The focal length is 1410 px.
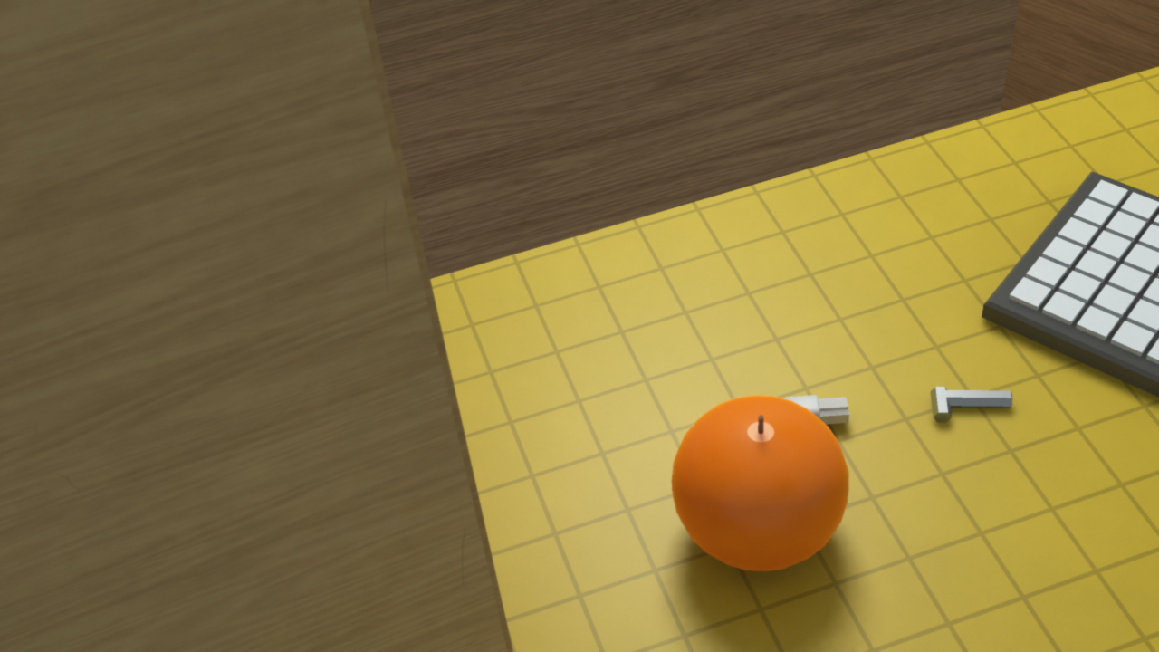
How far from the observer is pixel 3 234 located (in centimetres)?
36.4

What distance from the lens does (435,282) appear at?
81.9 cm

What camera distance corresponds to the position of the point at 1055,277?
0.759 metres

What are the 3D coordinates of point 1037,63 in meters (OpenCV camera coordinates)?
(0.598, -0.343, 1.841)

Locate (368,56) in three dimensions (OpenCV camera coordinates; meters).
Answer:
(-0.056, -0.071, 0.373)

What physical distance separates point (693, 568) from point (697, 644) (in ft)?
0.135

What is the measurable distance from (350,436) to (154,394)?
0.234ft

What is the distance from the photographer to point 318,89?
0.373 meters

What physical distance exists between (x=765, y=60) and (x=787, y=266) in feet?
5.311

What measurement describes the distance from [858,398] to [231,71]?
1.491 ft

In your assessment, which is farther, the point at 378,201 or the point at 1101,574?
the point at 1101,574

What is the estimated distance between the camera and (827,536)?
637 millimetres

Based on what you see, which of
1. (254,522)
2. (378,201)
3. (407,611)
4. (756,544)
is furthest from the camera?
(756,544)

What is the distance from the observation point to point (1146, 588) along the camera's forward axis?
645 mm

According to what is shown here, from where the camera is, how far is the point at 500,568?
2.234ft

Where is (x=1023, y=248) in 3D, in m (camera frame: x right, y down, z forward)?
(0.252, -0.044, 0.799)

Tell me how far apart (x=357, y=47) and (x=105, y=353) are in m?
0.117

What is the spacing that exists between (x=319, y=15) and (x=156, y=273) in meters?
0.089

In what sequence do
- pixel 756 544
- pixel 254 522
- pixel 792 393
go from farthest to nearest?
pixel 792 393, pixel 756 544, pixel 254 522

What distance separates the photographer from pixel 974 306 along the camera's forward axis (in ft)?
2.534

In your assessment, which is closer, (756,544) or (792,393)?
(756,544)

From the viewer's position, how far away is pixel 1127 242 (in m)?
0.773
